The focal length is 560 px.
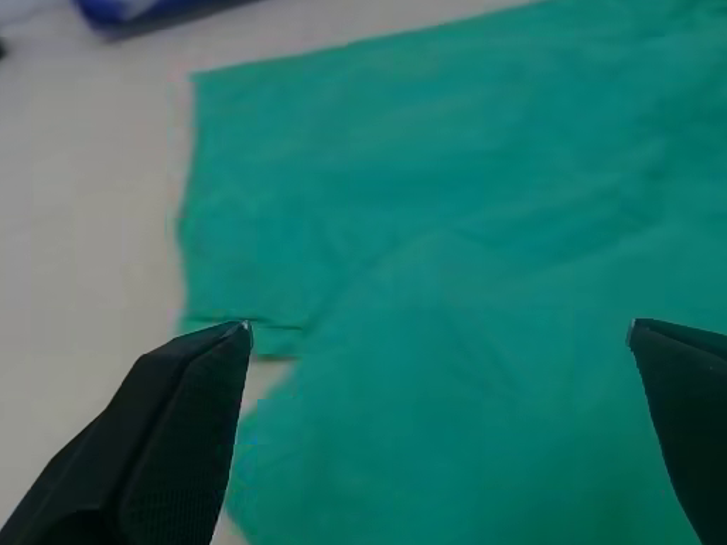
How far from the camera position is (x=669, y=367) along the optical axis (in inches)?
3.40

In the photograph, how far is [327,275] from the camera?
210 millimetres

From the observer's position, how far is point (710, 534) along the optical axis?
7.3cm

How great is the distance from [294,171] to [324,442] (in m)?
0.148

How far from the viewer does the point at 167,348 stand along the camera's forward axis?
0.082m

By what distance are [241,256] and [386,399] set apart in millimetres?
97

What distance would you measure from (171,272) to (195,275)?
0.018 metres

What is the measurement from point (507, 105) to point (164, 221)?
0.176 metres

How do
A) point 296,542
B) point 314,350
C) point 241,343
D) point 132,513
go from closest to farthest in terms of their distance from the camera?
point 132,513 < point 241,343 < point 296,542 < point 314,350

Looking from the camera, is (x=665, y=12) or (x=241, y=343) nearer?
(x=241, y=343)

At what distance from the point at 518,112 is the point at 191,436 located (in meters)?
0.239

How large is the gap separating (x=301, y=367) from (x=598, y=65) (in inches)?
8.85

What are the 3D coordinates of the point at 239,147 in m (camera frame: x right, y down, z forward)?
(-0.063, -0.064, 0.292)

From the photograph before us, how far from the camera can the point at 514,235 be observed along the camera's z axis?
20.7cm

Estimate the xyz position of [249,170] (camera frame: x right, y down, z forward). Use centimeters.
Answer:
(-5.5, -4.9, 27.5)

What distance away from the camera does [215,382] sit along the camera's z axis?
84mm

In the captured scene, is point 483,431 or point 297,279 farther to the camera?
point 297,279

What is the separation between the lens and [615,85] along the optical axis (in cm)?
27.0

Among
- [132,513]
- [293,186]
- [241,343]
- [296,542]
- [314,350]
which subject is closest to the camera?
[132,513]

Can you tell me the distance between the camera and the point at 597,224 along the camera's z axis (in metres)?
0.206

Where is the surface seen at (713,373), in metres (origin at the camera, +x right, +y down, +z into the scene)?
(0.049, 0.014, 0.074)

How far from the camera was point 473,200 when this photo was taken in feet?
0.756

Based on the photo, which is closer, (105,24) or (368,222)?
(368,222)
